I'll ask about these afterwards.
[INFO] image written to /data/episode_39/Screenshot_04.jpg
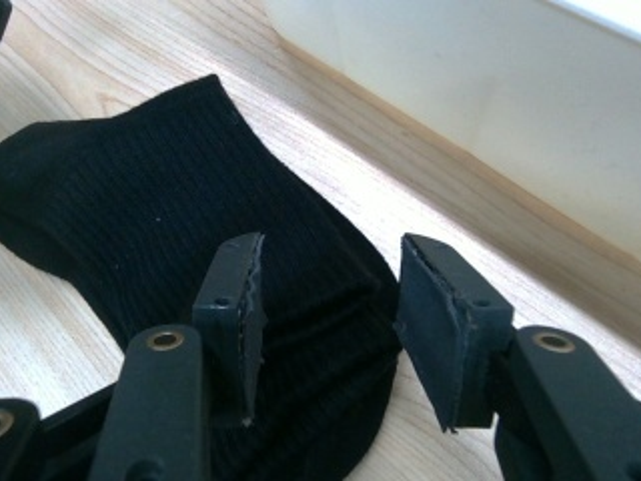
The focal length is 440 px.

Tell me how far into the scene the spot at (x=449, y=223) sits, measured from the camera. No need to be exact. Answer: It's about 6 inches away.
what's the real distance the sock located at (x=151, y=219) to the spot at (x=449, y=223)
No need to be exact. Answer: My estimate is 4 inches.
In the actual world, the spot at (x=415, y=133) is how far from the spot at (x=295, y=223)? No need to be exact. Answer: Looks like 3 inches.
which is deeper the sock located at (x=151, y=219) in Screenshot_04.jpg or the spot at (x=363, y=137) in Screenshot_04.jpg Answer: Farther: the spot at (x=363, y=137) in Screenshot_04.jpg
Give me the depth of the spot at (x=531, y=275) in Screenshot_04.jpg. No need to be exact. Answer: The camera is 6 inches from the spot at (x=531, y=275) in Screenshot_04.jpg.
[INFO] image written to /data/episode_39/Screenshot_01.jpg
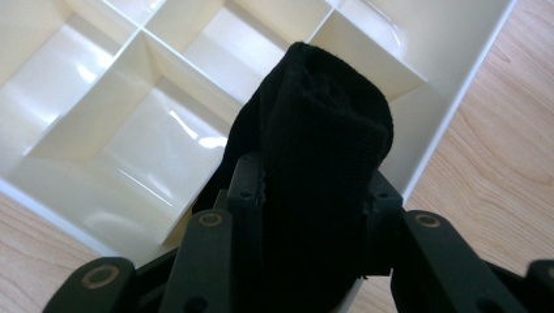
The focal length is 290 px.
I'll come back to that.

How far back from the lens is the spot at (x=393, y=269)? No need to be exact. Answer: Roughly 3 inches from the viewpoint.
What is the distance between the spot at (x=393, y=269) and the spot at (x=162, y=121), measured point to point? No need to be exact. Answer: I'd say 5 inches.
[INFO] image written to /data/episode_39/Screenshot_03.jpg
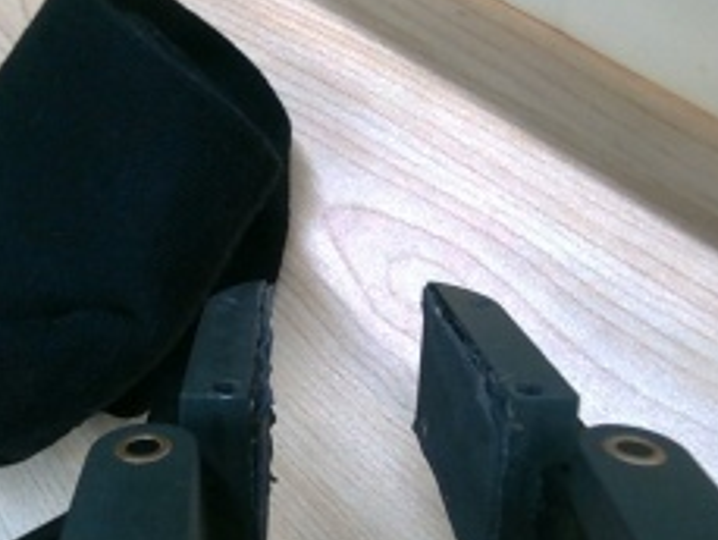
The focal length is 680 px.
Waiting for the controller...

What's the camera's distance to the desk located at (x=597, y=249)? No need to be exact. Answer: 6 inches from the camera.
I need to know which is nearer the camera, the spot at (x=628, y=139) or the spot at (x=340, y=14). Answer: Looks like the spot at (x=628, y=139).
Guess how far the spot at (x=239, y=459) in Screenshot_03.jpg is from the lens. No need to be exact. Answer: Estimated at 3 inches.
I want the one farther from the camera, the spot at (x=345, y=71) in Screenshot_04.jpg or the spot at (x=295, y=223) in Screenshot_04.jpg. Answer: The spot at (x=345, y=71) in Screenshot_04.jpg sits farther back.
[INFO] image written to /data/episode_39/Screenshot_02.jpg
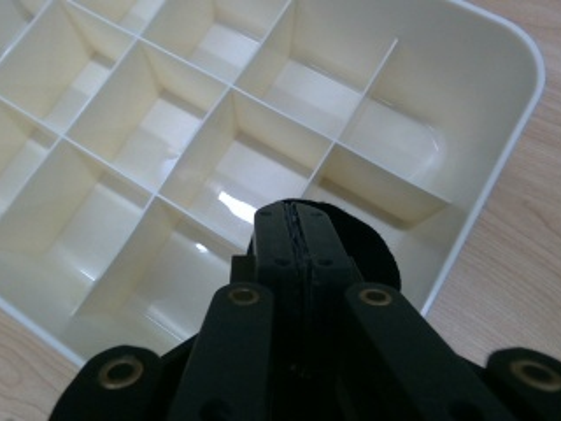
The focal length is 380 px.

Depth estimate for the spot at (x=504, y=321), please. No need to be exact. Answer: The spot at (x=504, y=321) sits about 8 inches away.
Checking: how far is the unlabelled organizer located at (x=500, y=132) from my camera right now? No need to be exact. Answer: About 6 inches.
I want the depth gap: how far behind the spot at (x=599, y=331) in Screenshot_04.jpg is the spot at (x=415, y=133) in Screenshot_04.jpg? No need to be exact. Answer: 1 inch behind.
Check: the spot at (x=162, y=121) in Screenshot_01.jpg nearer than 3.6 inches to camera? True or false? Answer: False.
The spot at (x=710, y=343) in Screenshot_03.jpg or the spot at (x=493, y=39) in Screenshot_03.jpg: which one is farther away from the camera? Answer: The spot at (x=493, y=39) in Screenshot_03.jpg, by depth.
